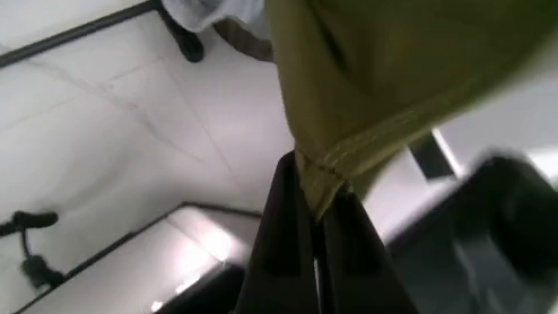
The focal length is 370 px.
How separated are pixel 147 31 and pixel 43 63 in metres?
0.201

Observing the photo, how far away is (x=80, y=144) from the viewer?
66.4 centimetres

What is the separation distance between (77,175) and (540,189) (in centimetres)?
68.1

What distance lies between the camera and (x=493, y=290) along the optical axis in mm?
323

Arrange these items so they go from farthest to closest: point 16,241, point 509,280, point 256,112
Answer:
point 256,112 → point 16,241 → point 509,280

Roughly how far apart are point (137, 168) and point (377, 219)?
0.547m

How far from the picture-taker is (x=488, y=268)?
327mm

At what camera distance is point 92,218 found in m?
0.646

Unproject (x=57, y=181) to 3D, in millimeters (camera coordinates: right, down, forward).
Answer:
(-393, 43, 639)

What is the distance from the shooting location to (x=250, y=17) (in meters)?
0.434

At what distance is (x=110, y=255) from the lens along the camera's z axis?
1.402ft

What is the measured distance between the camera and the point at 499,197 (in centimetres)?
34.6

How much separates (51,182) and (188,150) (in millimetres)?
247

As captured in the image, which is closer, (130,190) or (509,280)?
(509,280)

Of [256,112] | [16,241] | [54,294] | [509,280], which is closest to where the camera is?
[509,280]

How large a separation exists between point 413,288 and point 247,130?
53.6cm

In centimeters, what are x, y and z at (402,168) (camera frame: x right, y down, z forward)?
(30.9, 3.1, 91.0)

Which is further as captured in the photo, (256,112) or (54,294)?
(256,112)

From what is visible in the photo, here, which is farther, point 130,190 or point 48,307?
point 130,190

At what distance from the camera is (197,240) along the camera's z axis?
463mm

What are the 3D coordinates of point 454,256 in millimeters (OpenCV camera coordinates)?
(157, 90, 323)

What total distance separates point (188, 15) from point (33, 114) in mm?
398

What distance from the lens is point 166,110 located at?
729mm
